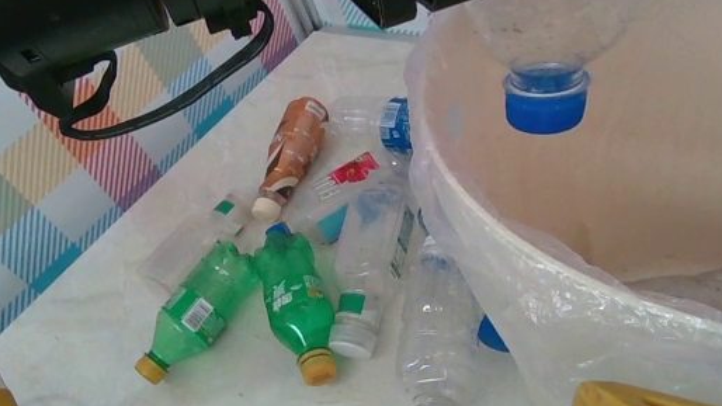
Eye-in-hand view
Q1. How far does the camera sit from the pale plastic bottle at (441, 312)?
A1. Looks like 44.1 centimetres.

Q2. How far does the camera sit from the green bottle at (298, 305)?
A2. Looks like 49.9 centimetres.

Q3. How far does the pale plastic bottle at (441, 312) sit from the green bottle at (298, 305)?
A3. That's roughly 12.7 centimetres.

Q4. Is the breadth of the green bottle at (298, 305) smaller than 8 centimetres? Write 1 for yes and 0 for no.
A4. 1

